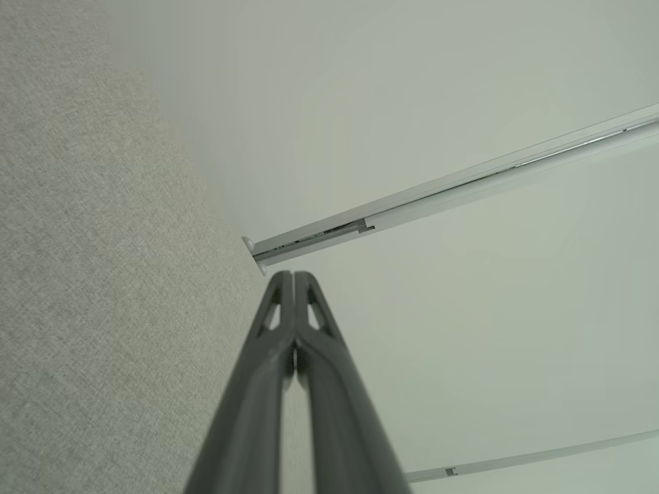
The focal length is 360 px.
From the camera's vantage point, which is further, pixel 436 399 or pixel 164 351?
pixel 436 399

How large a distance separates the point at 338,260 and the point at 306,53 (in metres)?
0.425

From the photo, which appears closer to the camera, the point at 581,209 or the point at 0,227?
the point at 0,227

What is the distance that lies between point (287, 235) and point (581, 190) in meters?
0.615

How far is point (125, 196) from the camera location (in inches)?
9.32

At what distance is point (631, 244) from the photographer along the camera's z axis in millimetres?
835

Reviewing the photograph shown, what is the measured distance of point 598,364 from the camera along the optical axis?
3.327ft

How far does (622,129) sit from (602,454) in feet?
3.581

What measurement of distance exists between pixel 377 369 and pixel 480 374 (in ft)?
0.942

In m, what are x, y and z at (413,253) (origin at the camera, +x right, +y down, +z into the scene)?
(0.189, 0.016, 0.834)

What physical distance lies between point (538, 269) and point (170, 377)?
2.844 ft

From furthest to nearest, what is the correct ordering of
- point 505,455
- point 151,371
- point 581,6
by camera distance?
point 505,455 > point 581,6 > point 151,371

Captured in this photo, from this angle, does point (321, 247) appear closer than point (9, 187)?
No

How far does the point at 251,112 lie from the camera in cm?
67.5

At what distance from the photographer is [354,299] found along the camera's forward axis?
34.98 inches

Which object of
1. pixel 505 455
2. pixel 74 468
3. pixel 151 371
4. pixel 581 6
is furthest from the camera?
pixel 505 455

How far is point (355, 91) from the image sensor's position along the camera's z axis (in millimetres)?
665

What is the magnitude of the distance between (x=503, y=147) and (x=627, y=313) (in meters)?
0.583

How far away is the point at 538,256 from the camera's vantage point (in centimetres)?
84.6

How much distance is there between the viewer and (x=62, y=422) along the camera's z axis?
0.476ft

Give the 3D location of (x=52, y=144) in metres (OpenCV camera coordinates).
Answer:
(-0.157, -0.059, 0.192)

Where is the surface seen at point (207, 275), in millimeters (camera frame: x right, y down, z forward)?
(-106, 24, 307)

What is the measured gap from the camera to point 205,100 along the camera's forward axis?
25.98 inches
